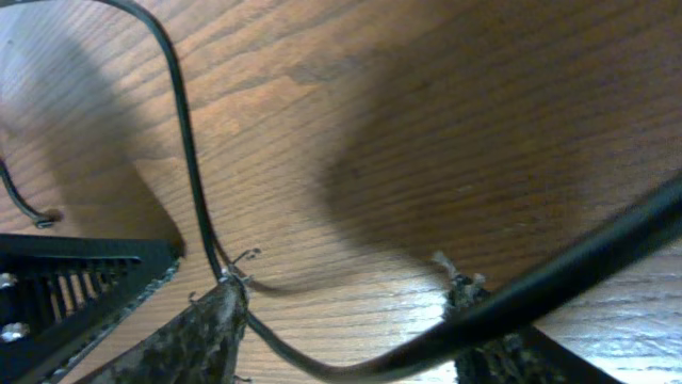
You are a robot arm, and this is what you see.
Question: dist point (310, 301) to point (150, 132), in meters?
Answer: Close to 0.127 meters.

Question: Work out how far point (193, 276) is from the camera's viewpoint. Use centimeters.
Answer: That's 18.1 centimeters.

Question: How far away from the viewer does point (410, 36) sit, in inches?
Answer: Depth: 4.5 inches.

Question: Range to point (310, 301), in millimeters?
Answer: Looks like 144 millimeters.

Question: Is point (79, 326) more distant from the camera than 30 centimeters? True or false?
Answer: false

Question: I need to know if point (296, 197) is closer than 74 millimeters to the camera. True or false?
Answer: false

